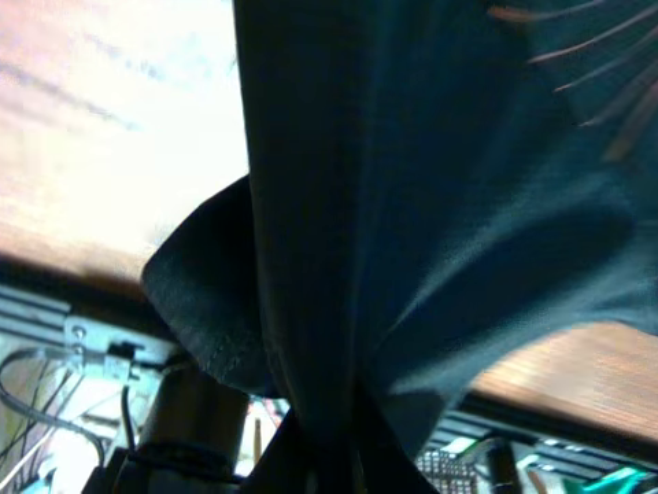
Checking point 505,34 against point 125,457, the one with less depth is point 505,34.
Judging by eye, point 135,179 is 24.2 cm from the camera.
From the lens, point 196,121 is about 21.7 cm away.
